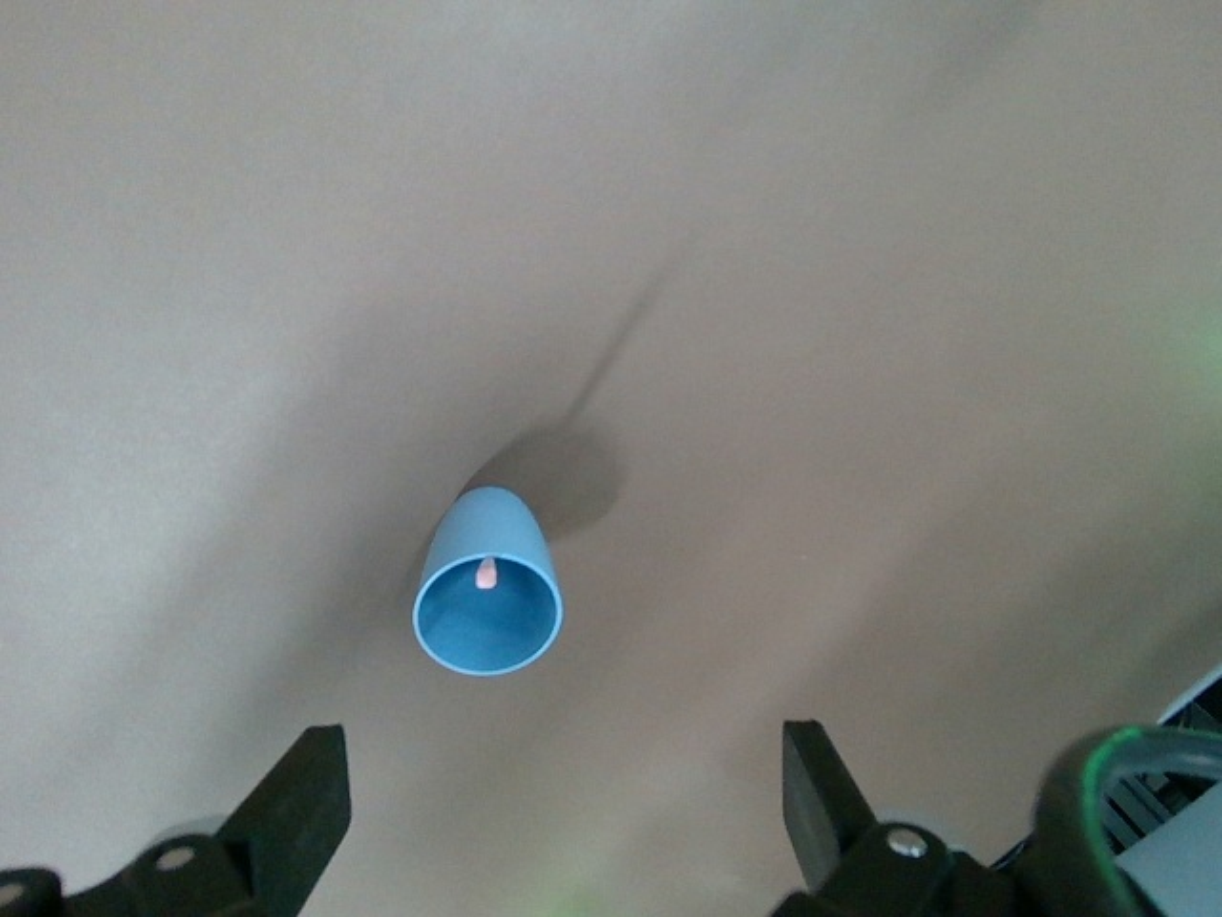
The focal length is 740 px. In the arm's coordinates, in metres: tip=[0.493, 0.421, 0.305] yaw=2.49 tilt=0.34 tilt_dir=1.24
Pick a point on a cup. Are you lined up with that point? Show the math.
Cup: at (485, 608)
Going straight down, the gripper lands at: (534, 347)
Error right in the image ≈ -0.039 m
Error up in the image ≈ -0.145 m
Image right, in the arm's axes = (cos(yaw), sin(yaw)) = (cos(2.49), sin(2.49)) = (-0.795, 0.606)
Image up, in the arm's axes = (-sin(yaw), cos(yaw)) = (-0.606, -0.795)
Move = error right × image right + error up × image up = -0.039 × (-0.795, 0.606) + (-0.145) × (-0.606, -0.795) = (0.119, 0.092) m
Goal = tip + move = (0.493, 0.421) + (0.119, 0.092) = (0.612, 0.513) m
Distance to move = √(0.119² + 0.092²) = 0.150 m
Lined up (within 0.02 m)? 0.150 ≥ 0.02, so no
